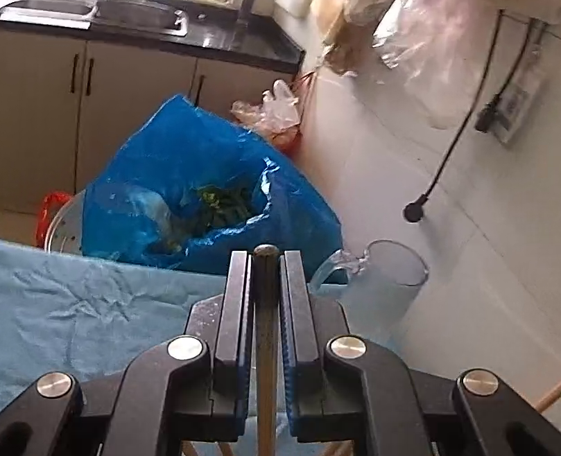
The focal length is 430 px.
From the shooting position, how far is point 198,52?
1267 millimetres

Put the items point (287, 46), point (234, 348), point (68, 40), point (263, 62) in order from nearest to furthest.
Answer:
point (234, 348)
point (68, 40)
point (263, 62)
point (287, 46)

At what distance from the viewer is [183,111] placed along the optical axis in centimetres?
70.5

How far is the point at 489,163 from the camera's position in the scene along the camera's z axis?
0.576 meters

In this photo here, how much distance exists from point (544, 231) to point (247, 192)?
1.759 ft

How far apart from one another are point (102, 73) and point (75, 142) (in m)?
0.279

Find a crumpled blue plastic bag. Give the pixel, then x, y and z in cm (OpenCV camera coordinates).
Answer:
(188, 204), at (-17.9, -4.4, 81.4)

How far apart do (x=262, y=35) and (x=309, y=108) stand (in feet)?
1.726

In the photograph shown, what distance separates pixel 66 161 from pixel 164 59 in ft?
1.709

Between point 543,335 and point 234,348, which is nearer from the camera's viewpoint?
point 234,348

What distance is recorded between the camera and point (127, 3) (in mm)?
1262

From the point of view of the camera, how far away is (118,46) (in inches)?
46.72

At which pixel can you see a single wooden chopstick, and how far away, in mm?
(265, 418), 123 mm

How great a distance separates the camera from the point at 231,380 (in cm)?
7.8

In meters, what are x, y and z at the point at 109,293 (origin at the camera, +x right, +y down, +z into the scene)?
(-0.210, 0.087, 0.497)

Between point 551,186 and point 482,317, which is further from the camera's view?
point 482,317

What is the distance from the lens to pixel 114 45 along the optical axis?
3.874ft

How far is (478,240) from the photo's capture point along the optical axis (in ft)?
1.942

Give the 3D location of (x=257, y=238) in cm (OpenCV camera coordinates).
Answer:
(-3.4, 1.5, 64.5)
